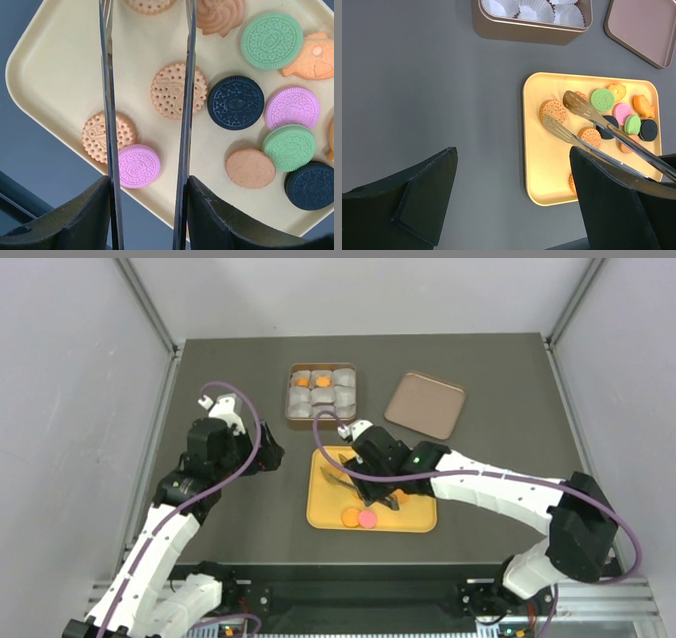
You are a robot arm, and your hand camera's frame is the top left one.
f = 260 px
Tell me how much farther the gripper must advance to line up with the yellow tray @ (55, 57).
Approx. 125 mm

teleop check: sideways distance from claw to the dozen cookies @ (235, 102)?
Right 71 mm

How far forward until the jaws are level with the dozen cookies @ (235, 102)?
Approx. 84 mm

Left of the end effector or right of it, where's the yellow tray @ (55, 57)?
Left

